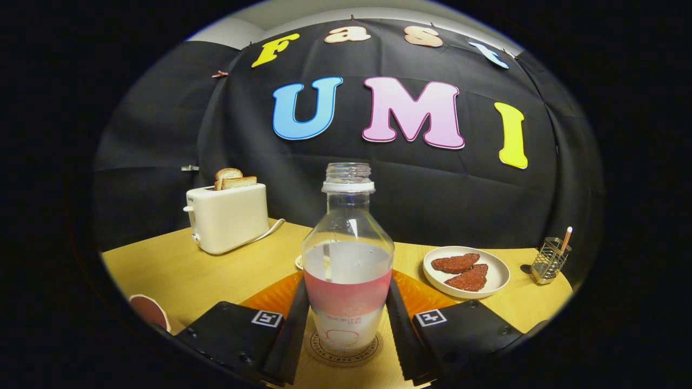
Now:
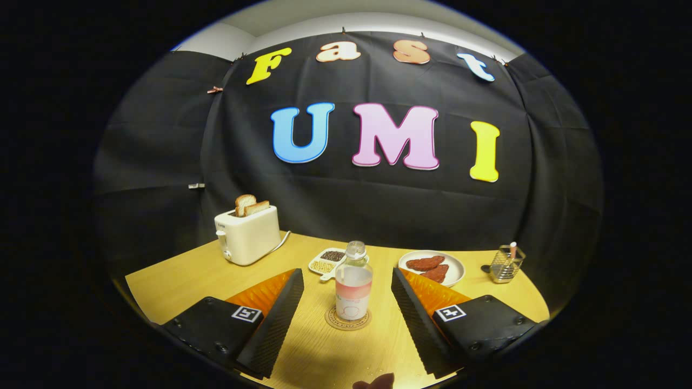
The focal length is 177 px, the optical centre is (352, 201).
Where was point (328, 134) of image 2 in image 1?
[335, 108]
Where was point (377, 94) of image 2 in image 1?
[389, 69]
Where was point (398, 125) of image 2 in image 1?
[415, 99]
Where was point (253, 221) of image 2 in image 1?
[230, 197]
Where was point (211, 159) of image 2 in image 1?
[209, 143]
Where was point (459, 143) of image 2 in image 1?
[484, 123]
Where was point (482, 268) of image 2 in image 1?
[522, 268]
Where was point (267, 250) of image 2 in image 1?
[247, 238]
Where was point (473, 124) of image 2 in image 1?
[497, 105]
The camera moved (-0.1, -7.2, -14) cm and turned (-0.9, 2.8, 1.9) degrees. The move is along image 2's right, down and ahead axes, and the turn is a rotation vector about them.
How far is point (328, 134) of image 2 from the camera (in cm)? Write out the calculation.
In image 1: (335, 108)
Lens distortion: too large to triangulate
Depth ≈ 68.4 cm
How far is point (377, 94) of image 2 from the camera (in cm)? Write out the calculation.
In image 1: (389, 69)
Lens distortion: too large to triangulate
Depth ≈ 60.9 cm
